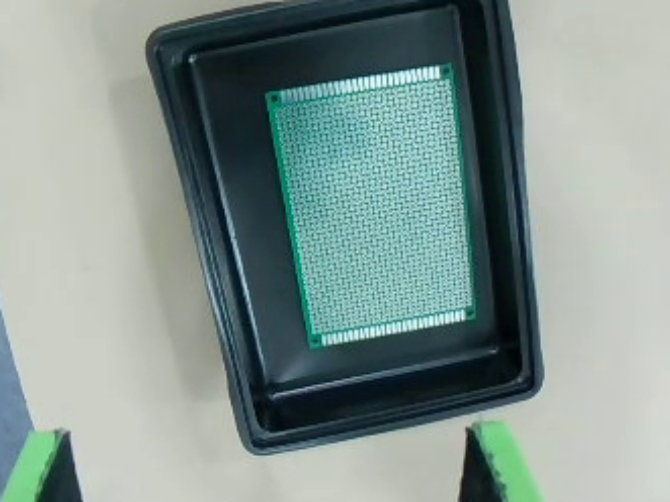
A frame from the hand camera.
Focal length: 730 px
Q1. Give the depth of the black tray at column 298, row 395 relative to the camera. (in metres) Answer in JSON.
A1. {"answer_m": 0.335}

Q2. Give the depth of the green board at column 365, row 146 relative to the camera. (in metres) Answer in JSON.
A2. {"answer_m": 0.304}

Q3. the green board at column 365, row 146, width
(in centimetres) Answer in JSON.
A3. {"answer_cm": 7.8}

